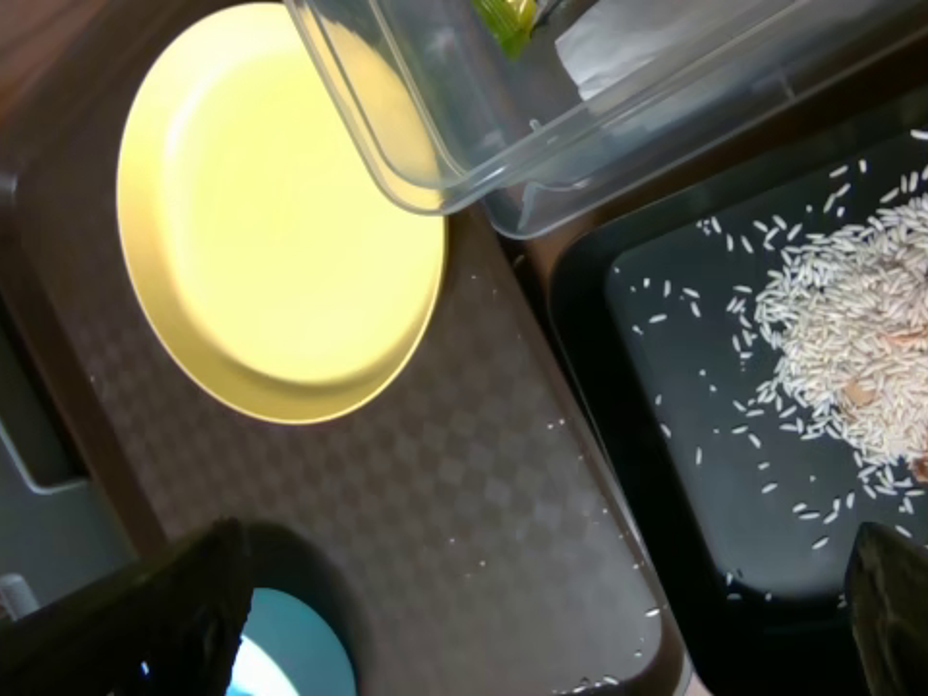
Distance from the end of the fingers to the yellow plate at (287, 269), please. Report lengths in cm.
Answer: 25 cm
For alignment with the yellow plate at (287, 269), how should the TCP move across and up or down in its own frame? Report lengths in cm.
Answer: 13 cm to the left, 2 cm down
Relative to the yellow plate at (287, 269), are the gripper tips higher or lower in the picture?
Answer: lower
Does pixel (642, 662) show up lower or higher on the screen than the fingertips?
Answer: lower
